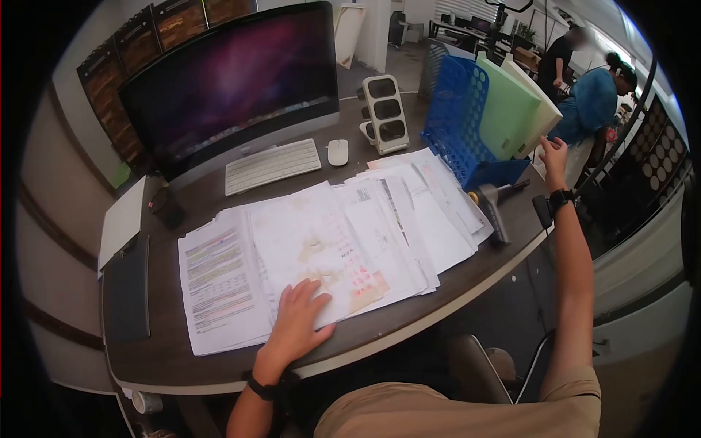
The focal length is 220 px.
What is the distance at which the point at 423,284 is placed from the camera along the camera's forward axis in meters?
0.434

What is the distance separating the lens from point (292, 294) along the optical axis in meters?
0.390

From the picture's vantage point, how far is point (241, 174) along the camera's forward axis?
0.573 metres

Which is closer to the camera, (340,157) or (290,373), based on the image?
(290,373)

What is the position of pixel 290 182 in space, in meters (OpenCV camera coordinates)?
(-0.182, -0.126, 0.567)

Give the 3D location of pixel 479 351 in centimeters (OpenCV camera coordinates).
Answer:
(33.2, 33.6, 48.1)

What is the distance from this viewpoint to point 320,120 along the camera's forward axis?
0.556m

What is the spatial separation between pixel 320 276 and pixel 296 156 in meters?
0.360

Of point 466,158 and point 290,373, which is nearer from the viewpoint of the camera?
point 290,373

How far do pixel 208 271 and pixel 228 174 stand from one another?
30.9cm

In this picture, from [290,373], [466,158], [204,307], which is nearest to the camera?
[290,373]

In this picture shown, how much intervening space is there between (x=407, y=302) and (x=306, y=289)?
0.654 feet

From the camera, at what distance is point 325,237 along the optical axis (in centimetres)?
47.6

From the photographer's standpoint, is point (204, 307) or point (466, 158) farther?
point (466, 158)

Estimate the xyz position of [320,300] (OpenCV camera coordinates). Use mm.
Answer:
(-70, 129, 389)

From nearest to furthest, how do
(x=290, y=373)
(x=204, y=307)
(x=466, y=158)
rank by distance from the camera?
(x=290, y=373)
(x=204, y=307)
(x=466, y=158)

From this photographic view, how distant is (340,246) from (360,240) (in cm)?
4.3

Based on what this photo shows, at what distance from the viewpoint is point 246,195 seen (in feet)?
1.780

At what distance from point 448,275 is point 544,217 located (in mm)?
257

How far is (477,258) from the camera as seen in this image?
1.564 feet

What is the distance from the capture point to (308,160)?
596 mm

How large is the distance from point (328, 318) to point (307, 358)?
0.092 meters

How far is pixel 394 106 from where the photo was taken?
0.577 m
